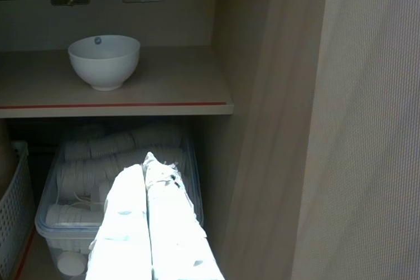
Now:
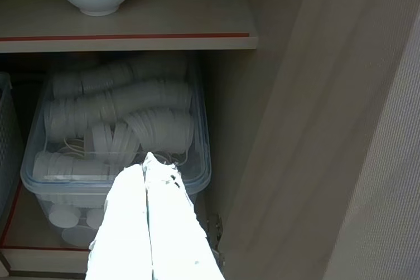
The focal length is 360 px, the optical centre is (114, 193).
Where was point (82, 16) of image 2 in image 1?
[92, 91]
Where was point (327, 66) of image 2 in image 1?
[275, 115]
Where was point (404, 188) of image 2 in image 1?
[328, 188]
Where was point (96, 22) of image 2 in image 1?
[104, 94]
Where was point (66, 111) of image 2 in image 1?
[76, 171]
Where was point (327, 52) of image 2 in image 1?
[274, 105]
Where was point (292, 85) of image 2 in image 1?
[256, 133]
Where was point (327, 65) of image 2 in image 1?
[275, 114]
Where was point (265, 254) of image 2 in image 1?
out of view
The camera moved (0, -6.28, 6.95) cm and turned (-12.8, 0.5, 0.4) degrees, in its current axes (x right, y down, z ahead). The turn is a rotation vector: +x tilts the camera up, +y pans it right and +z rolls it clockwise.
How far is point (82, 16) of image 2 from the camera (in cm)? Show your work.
In image 1: (92, 91)
Lens distortion: small
With the camera's turn undone = (92, 91) rotated by (12.8, -0.5, -0.4) degrees = (85, -3)
Parallax in y = -3 - 16 = -19 px
Pixels from centre = -3 - 193 = -196 px
Depth = (focal length * move down - pixels from centre * move ahead) / parallax = (360 * (-6.28) - (-196) * 6.95) / (-19) = (-2260.8 - (-1362.2)) / (-19) = -898.6 / (-19) = 47.3 cm
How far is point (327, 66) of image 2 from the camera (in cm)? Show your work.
In image 1: (275, 115)
Lens distortion: small
With the camera's turn undone = (275, 115) rotated by (12.8, -0.5, -0.4) degrees = (283, 24)
Parallax in x = 283 - 327 = -44 px
Pixels from centre = 283 - 114 = 169 px
Depth = (focal length * move right - pixels from centre * move ahead) / parallax = (360 * 0 - 169 * 6.95) / (-44) = (0 - 1174.55) / (-44) = -1174.55 / (-44) = 26.7 cm
